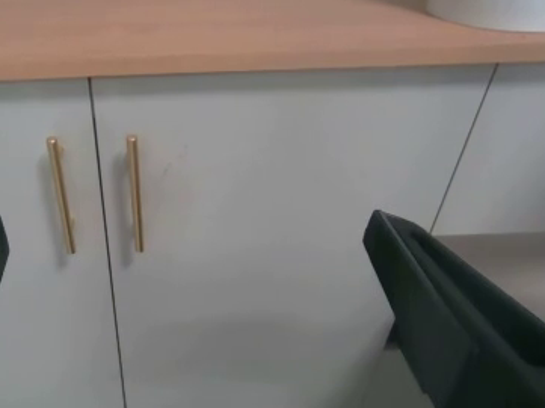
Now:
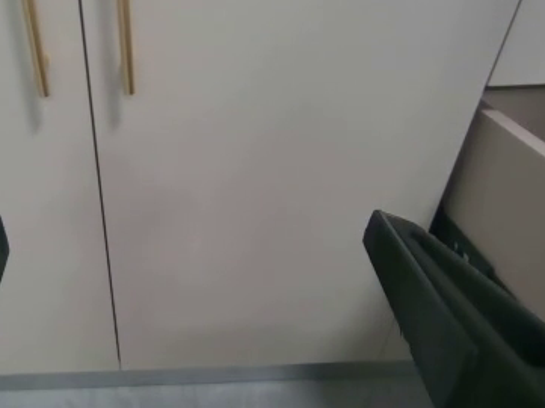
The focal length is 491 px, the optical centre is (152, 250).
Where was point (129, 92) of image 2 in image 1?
[139, 249]
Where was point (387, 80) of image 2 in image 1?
[351, 229]
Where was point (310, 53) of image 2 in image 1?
[287, 213]
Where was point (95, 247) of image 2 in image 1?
[109, 346]
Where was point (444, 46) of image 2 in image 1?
[397, 205]
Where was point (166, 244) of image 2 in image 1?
[169, 343]
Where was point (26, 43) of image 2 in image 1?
[56, 210]
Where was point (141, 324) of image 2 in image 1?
[146, 400]
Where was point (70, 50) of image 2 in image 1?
[91, 215]
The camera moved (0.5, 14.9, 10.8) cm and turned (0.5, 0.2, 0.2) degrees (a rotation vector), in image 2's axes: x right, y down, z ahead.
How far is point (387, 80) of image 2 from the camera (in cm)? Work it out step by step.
In image 1: (351, 229)
Lens distortion: small
With the camera's turn undone = (351, 229) rotated by (-0.5, -0.2, -0.2) degrees = (349, 233)
Disparity in y = 233 - 80 = 153 px
Pixels from centre = 233 - 250 = -17 px
Depth = (focal length * move down - pixels from centre * move ahead) / disparity = (491 * 14.9 - (-17) * 10.8) / 153 = (7315.9 - (-183.6)) / 153 = 7499.5 / 153 = 49.0 cm
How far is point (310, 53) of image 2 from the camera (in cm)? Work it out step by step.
In image 1: (287, 213)
Lens distortion: small
With the camera's turn undone = (287, 213) rotated by (-0.5, -0.2, -0.2) degrees = (285, 217)
Disparity in y = 217 - 53 = 164 px
Pixels from centre = 217 - 250 = -33 px
Depth = (focal length * move down - pixels from centre * move ahead) / disparity = (491 * 14.9 - (-33) * 10.8) / 164 = (7315.9 - (-356.4)) / 164 = 7672.3 / 164 = 46.8 cm
